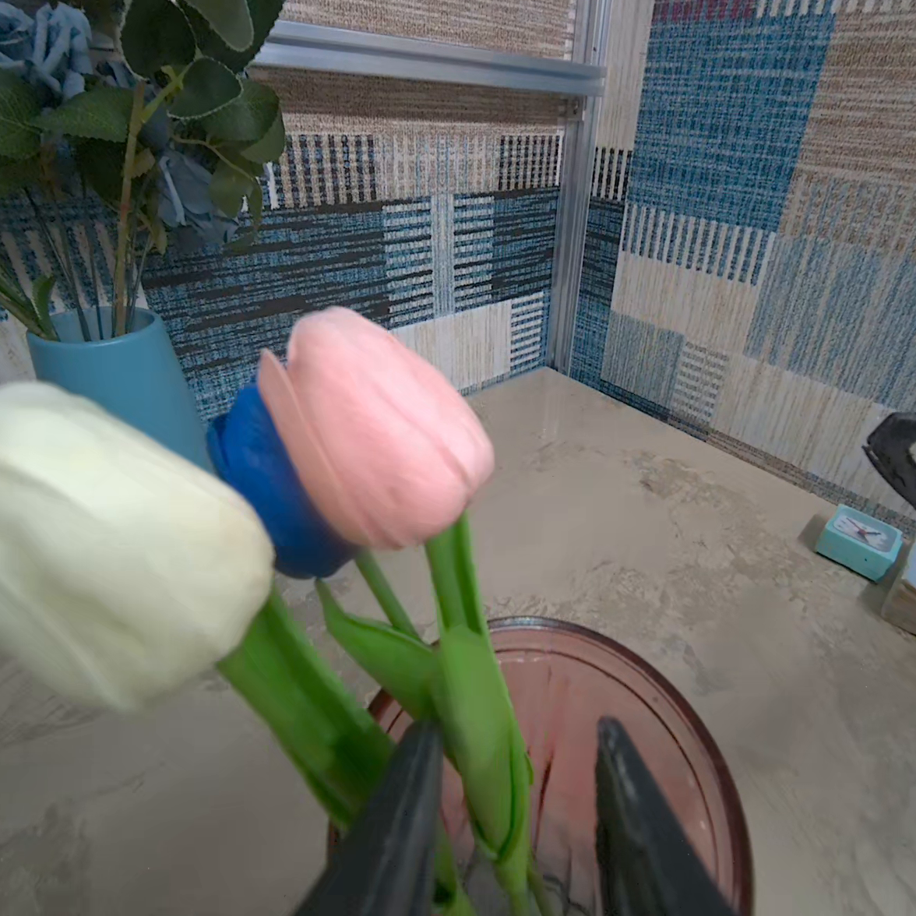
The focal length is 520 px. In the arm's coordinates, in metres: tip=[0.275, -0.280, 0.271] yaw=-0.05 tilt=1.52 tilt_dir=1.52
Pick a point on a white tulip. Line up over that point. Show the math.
White tulip: pixel (70, 540)
Where the gripper would land: (503, 832)
Offset right in the image ≈ -0.054 m
Offset up in the image ≈ -0.008 m, ignoring height (the point only appears above the landing spot because of the viewpoint)
Image right, in the arm's axes = (cos(yaw), sin(yaw)) = (cos(-0.05), sin(-0.05)) = (0.999, -0.050)
Image up, in the arm's axes = (-sin(yaw), cos(yaw)) = (0.050, 0.999)
Move = offset right × image right + offset up × image up = -0.054 × (0.999, -0.050) + (-0.008) × (0.050, 0.999) = (-0.054, -0.005) m
Target = tip + move = (0.275, -0.280) + (-0.054, -0.005) = (0.221, -0.285) m
Distance to move = √((-0.054)² + (-0.005)²) = 0.054 m
Lined up before the move (within 0.02 m)? 0.054 ≥ 0.02, so no
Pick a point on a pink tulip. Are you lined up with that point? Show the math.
Pink tulip: pixel (378, 427)
Where the gripper would land: (503, 832)
Offset right in the image ≈ -0.024 m
Offset up in the image ≈ 0.024 m
Image right, in the arm's axes = (cos(yaw), sin(yaw)) = (cos(-0.05), sin(-0.05)) = (0.999, -0.050)
Image up, in the arm's axes = (-sin(yaw), cos(yaw)) = (0.050, 0.999)
Move = offset right × image right + offset up × image up = -0.024 × (0.999, -0.050) + 0.024 × (0.050, 0.999) = (-0.023, 0.025) m
Target = tip + move = (0.275, -0.280) + (-0.023, 0.025) = (0.252, -0.255) m
Distance to move = √((-0.023)² + 0.025²) = 0.034 m
Lined up (within 0.02 m)? 0.034 ≥ 0.02, so no
